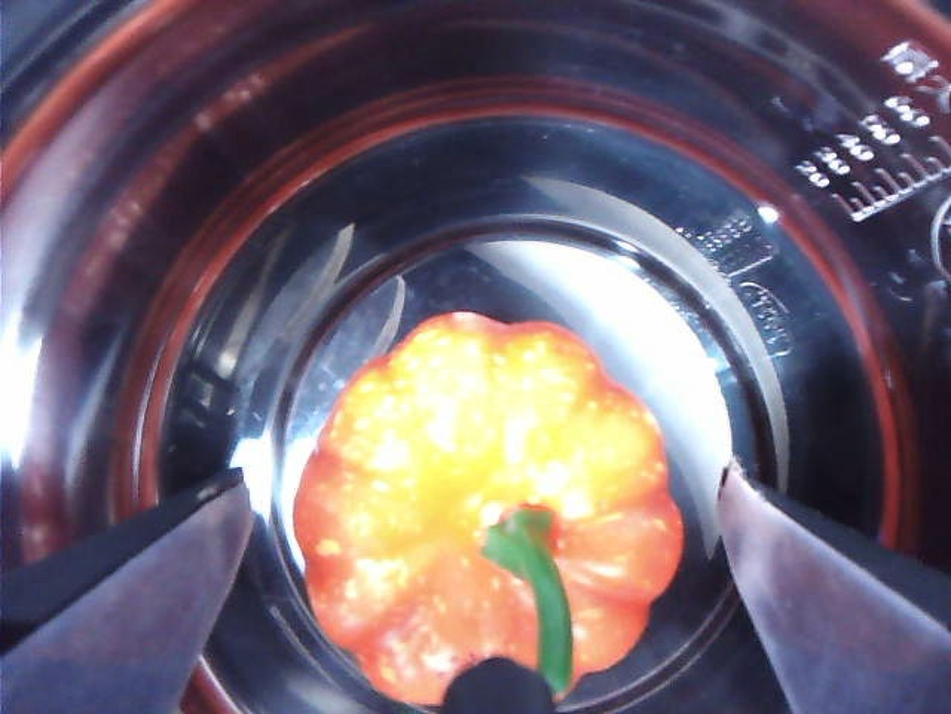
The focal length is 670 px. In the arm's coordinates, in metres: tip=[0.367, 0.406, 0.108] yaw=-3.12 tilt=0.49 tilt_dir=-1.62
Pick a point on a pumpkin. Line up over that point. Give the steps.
Pumpkin: at (491, 571)
Spot straight below the gripper: (486, 484)
Gap right in the image ~ 0.001 m
Gap up in the image ~ -0.014 m
Image right, in the arm's axes = (cos(yaw), sin(yaw)) = (cos(-3.12), sin(-3.12)) = (-1.000, -0.022)
Image up, in the arm's axes = (-sin(yaw), cos(yaw)) = (0.022, -1.000)
Move = gap right * image right + gap up * image up = 0.001 * (-1.000, -0.022) + (-0.014) * (0.022, -1.000) = (-0.001, 0.014) m
Goal = tip + move = (0.367, 0.406) + (-0.001, 0.014) = (0.366, 0.420) m
Distance to move = sqrt((-0.001)**2 + 0.014**2) = 0.014 m
Lined up before the move (within 0.02 m)? 0.014 < 0.02, so yes
